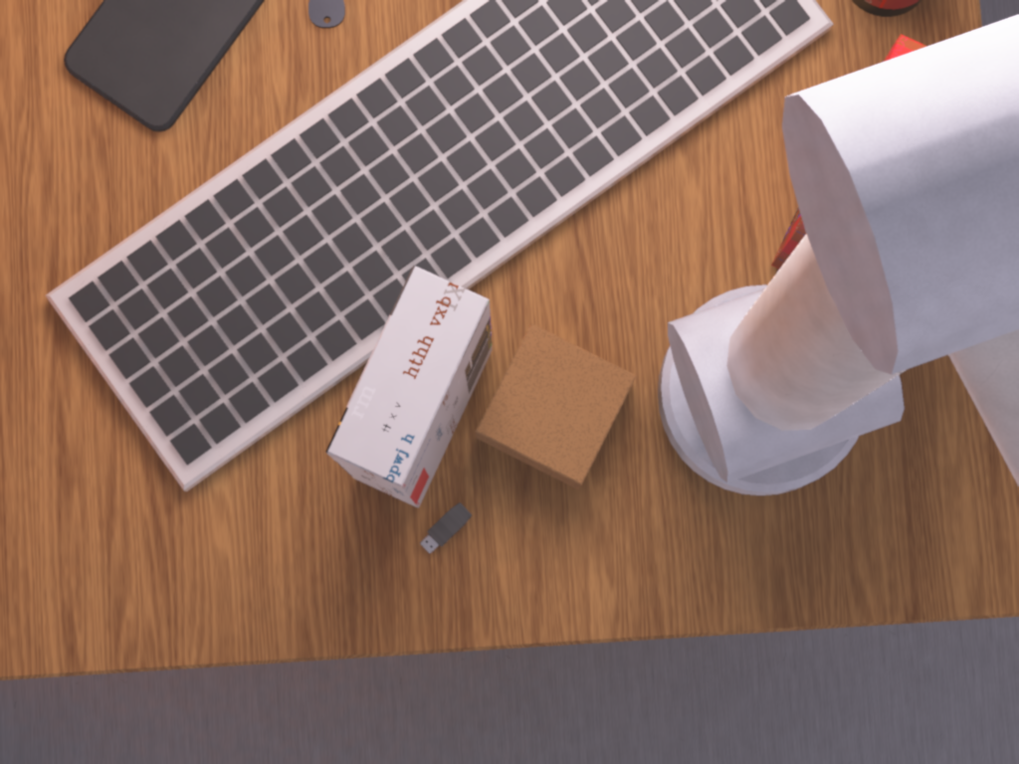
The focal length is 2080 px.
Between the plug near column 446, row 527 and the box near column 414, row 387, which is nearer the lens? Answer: The box
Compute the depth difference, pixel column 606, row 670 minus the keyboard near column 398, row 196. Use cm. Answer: ~88.5 cm
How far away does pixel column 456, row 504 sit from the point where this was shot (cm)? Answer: ~111.7 cm
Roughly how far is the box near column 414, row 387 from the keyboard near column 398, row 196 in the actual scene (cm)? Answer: ~20.2 cm
